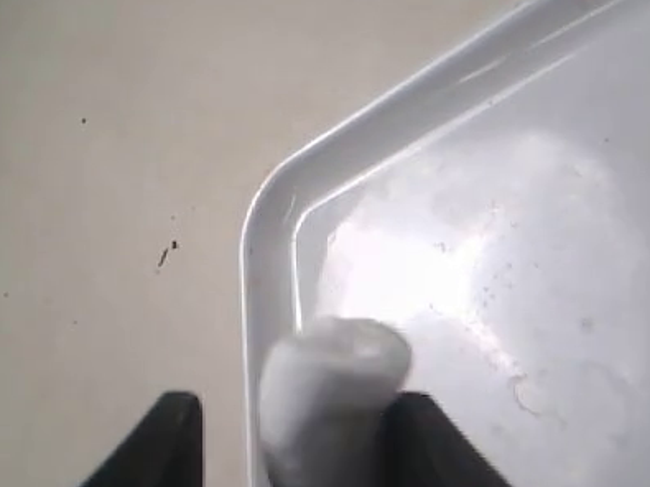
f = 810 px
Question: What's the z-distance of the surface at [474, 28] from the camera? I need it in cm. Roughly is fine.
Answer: 22 cm

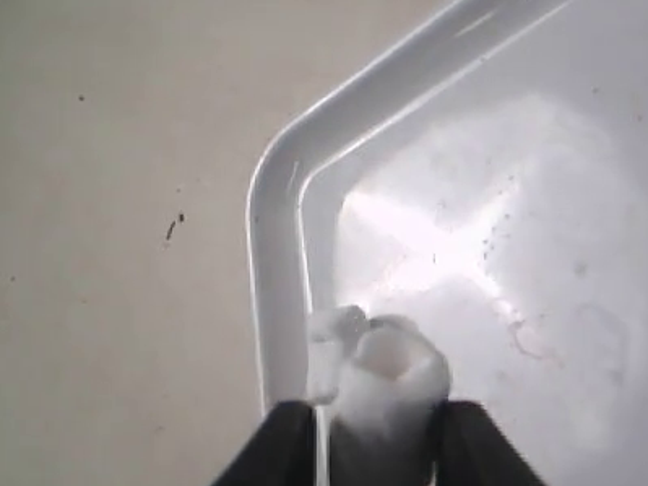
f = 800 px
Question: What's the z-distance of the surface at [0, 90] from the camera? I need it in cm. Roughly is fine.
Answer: 52 cm

